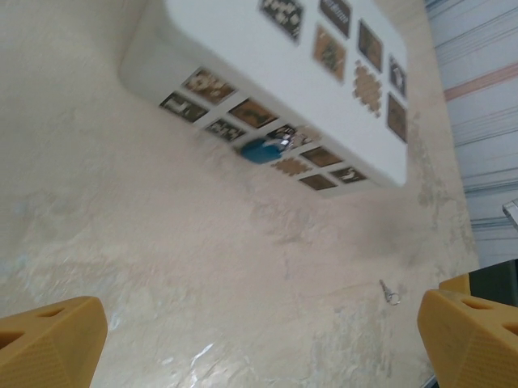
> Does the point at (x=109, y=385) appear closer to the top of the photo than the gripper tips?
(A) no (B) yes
(A) no
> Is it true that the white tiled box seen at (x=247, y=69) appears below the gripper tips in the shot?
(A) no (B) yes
(A) no
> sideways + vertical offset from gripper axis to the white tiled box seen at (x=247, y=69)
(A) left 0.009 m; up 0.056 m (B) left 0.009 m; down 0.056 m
(A) left 0.009 m; up 0.056 m
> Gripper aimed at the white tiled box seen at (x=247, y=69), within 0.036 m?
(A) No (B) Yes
(A) No
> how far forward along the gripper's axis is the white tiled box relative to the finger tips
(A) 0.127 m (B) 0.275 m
(A) 0.127 m
